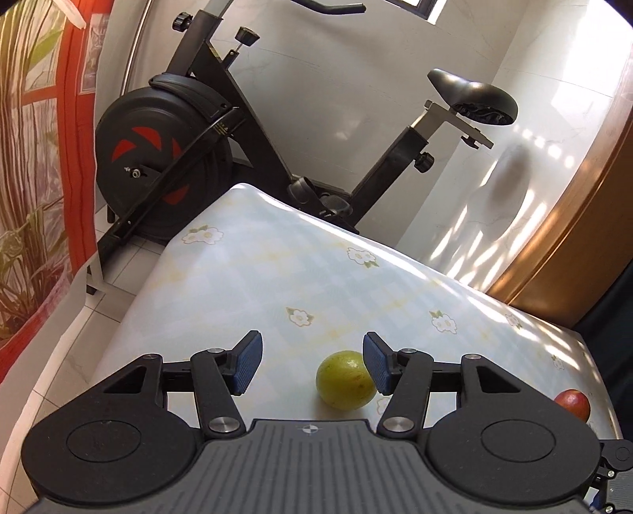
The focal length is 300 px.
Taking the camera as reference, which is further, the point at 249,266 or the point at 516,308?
the point at 516,308

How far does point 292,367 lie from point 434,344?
175 millimetres

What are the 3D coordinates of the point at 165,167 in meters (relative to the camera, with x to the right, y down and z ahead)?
(-0.392, -0.268, 0.691)

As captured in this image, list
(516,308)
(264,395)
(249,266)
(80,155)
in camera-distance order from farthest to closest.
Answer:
(516,308) → (80,155) → (249,266) → (264,395)

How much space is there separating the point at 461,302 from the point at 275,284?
281mm

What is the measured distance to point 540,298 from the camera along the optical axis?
0.481 meters

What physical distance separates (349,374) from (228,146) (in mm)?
667

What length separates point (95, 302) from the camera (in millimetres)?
668

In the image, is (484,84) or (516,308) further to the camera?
(516,308)

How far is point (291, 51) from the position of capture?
0.730 meters

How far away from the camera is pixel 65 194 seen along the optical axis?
38.2 cm

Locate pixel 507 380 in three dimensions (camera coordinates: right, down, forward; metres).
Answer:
(0.057, 0.033, 0.067)

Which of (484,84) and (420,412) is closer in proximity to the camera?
(420,412)

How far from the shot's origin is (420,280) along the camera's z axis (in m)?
0.398

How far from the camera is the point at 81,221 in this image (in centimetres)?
47.1

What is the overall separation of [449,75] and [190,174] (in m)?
0.679

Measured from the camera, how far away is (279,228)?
14.42 inches

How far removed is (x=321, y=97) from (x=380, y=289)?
0.742 metres

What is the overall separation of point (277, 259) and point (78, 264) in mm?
506

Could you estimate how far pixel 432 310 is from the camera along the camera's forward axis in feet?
1.164

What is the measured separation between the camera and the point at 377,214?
1.081 metres

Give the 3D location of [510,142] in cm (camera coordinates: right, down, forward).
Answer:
(52.3, -32.9, 59.3)

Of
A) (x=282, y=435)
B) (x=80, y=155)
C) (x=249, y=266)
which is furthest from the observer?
(x=80, y=155)
